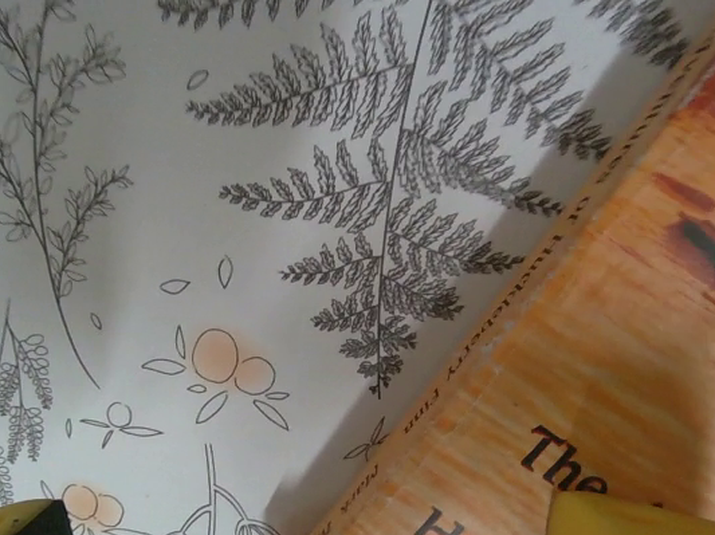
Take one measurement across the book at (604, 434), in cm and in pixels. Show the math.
Actual size ~ 4.5 cm
Edge pixels: (497, 342), (698, 514)
Size in the image = sqrt((698 - 497)**2 + (514 - 342)**2) = 265 px
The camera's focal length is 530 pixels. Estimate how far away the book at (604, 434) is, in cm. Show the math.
Distance = focal length * actual size / size in the image = 530 * 4.5 / 265 = 9.0 cm
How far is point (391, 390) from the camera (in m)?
0.113
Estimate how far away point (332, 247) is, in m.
0.108
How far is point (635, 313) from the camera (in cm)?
8.4
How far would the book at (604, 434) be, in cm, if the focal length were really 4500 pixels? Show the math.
Distance = focal length * actual size / size in the image = 4500 * 4.5 / 265 = 76.4 cm
